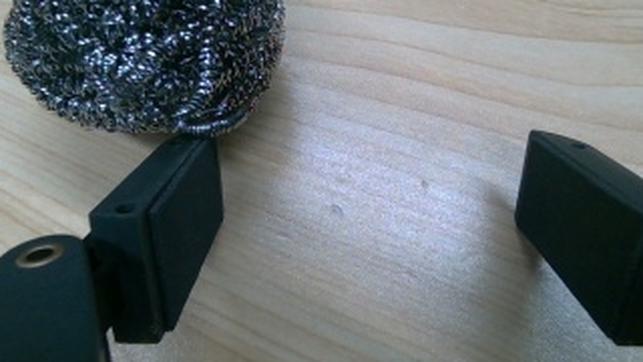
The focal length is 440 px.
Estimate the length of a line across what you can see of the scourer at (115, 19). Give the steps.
True size: about 5.4 cm
Edges: (9, 19), (282, 19)
Size in the image = 282 - 9 = 273 px
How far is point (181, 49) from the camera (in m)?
0.080
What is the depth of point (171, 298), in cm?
6.7
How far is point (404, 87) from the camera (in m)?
0.126
